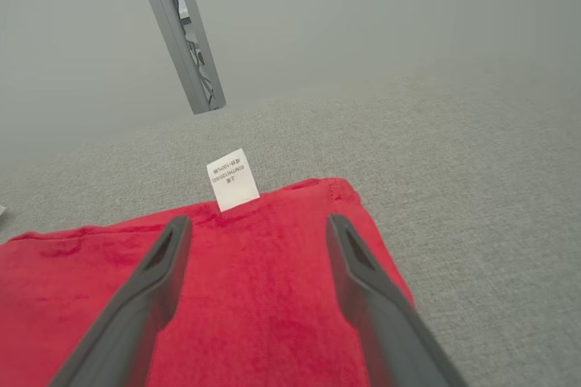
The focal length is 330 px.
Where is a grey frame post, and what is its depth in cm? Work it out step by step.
Pixel: (172, 13)
Endpoints: (157, 21), (198, 7)
Size in pixels = sqrt((198 - 157)^2 + (21 - 7)^2) = 43 px
Actual size: about 7.3 cm
Distance from the camera = focal length * actual size / size in pixels = 330 * 7.3 / 43 = 56.0 cm
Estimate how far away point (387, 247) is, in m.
0.174
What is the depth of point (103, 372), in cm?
6.0
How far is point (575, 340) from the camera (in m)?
0.125
